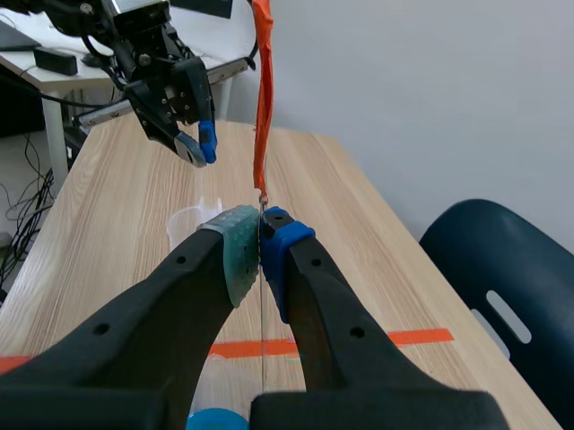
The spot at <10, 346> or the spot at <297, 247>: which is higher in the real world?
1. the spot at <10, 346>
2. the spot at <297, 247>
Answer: 2
